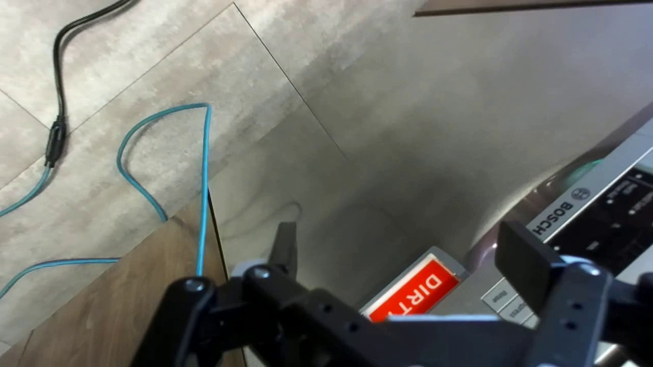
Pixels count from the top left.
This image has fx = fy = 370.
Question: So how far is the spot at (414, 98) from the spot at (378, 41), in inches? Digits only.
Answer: 15.2

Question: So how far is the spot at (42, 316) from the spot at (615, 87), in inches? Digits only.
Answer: 46.7

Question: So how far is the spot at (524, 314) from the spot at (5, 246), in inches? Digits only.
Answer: 39.7

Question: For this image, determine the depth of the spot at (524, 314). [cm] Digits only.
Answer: 25.3

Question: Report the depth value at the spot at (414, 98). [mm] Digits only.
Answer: 602

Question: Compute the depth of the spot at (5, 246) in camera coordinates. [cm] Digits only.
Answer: 81.7

